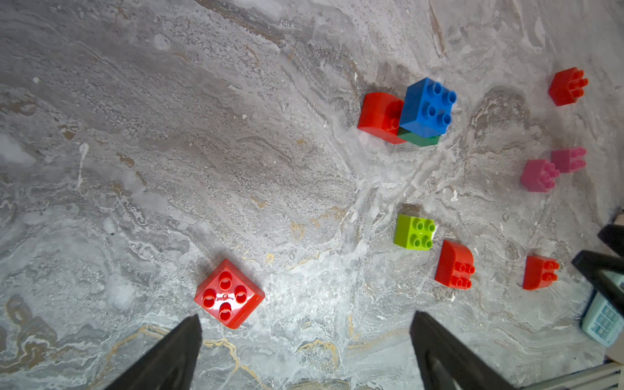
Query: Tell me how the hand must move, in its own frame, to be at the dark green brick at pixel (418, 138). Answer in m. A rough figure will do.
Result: 0.10 m to the right, 0.05 m up, 0.13 m forward
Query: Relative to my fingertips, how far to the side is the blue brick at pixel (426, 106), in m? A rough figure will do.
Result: 0.09 m to the right
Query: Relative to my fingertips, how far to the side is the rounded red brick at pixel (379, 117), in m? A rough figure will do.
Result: 0.07 m to the right
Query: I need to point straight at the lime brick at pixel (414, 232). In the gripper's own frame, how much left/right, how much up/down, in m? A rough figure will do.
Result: 0.11 m to the right, 0.04 m down
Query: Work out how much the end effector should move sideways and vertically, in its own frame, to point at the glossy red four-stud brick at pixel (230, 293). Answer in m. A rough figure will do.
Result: 0.06 m to the left, 0.05 m down
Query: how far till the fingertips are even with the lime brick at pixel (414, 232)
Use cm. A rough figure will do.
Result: 12 cm
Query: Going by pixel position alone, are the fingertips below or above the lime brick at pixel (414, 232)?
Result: below
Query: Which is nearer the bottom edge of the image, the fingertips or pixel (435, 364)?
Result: pixel (435, 364)
